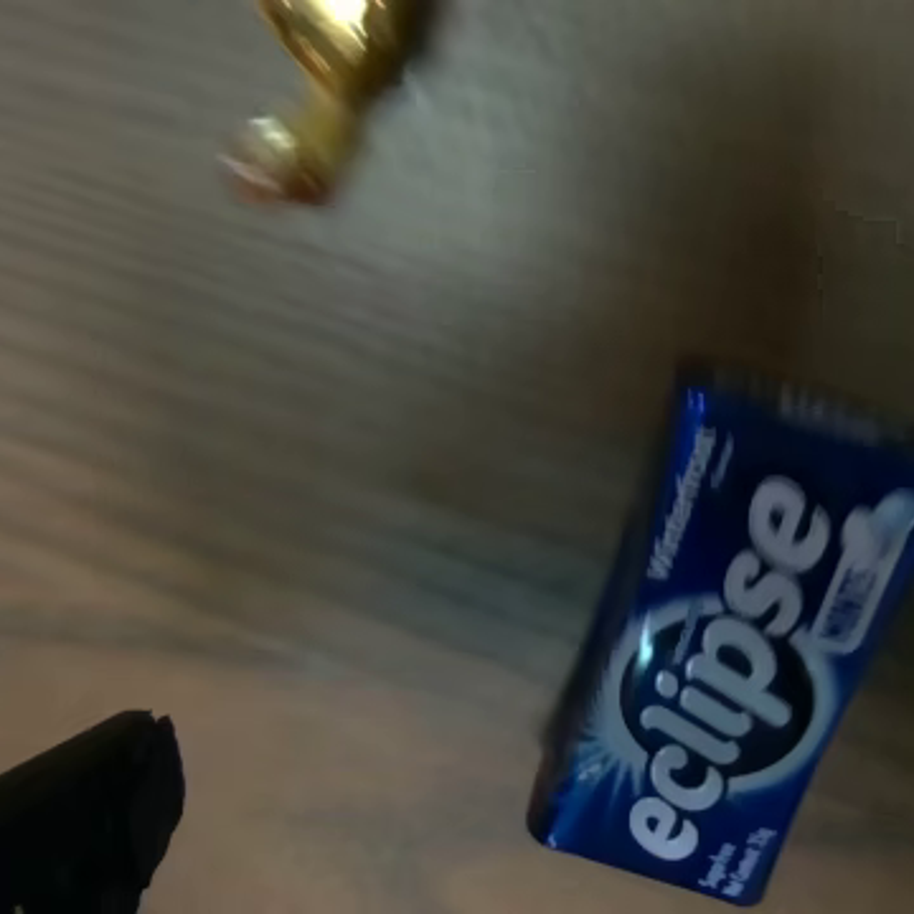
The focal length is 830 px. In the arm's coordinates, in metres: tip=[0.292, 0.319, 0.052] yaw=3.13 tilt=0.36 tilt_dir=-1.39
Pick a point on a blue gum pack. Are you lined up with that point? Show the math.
Blue gum pack: pixel (755, 646)
Spot straight below the gripper: (630, 536)
Offset right in the image ~ 0.022 m
Offset up in the image ~ -0.008 m
Image right, in the arm's axes = (cos(yaw), sin(yaw)) = (cos(3.13), sin(3.13)) = (-1.000, 0.012)
Image up, in the arm's axes = (-sin(yaw), cos(yaw)) = (-0.012, -1.000)
Move = offset right * image right + offset up * image up = 0.022 * (-1.000, 0.012) + (-0.008) * (-0.012, -1.000) = (-0.022, 0.008) m
Target = tip + move = (0.292, 0.319) + (-0.022, 0.008) = (0.270, 0.327) m
Length of the move = sqrt((-0.022)**2 + 0.008**2) = 0.023 m
Lined up (within 0.02 m)? 0.023 >= 0.02, so no
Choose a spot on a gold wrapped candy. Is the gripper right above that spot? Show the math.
Gold wrapped candy: pixel (331, 74)
Spot straight below the gripper: (630, 536)
Offset right in the image ~ -0.049 m
Offset up in the image ~ 0.082 m
Image right, in the arm's axes = (cos(yaw), sin(yaw)) = (cos(3.13), sin(3.13)) = (-1.000, 0.012)
Image up, in the arm's axes = (-sin(yaw), cos(yaw)) = (-0.012, -1.000)
Move = offset right * image right + offset up * image up = -0.049 * (-1.000, 0.012) + 0.082 * (-0.012, -1.000) = (0.048, -0.083) m
Target = tip + move = (0.292, 0.319) + (0.048, -0.083) = (0.340, 0.236) m
Length of the move = sqrt(0.048**2 + (-0.083)**2) = 0.096 m
Lined up (within 0.02 m)? 0.096 >= 0.02, so no
